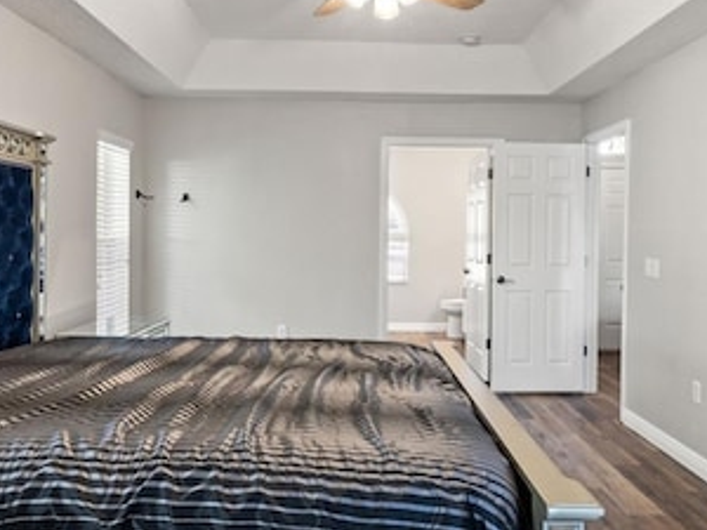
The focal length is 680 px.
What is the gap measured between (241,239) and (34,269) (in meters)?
2.42

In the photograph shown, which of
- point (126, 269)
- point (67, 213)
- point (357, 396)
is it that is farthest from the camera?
point (126, 269)

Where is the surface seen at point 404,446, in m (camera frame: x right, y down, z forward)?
(0.13, 0.47, 1.76)

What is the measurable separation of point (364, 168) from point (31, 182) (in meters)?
2.89

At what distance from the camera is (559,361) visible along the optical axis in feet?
18.3

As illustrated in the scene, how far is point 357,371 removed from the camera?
267 cm

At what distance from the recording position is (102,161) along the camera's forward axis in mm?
4698

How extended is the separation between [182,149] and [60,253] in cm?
198

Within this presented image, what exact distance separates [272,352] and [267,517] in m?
1.49

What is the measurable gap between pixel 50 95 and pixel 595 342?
14.4 feet

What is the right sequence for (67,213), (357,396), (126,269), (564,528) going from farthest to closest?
(126,269) → (67,213) → (357,396) → (564,528)

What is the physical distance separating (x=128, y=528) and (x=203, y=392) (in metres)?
0.71

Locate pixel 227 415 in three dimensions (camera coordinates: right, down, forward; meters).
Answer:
(-0.37, 0.44, 2.01)

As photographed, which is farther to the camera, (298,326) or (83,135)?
(298,326)

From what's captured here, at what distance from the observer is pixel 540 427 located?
183 inches

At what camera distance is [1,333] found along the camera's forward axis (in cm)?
315

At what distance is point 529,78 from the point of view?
5199mm

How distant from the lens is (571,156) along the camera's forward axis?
553 centimetres

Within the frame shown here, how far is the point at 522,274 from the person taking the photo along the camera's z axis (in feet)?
18.2

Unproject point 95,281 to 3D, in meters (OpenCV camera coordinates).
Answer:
(-1.71, 0.10, 4.53)

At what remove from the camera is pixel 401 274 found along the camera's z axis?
28.0 ft

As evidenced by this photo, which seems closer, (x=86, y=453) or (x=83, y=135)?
(x=86, y=453)
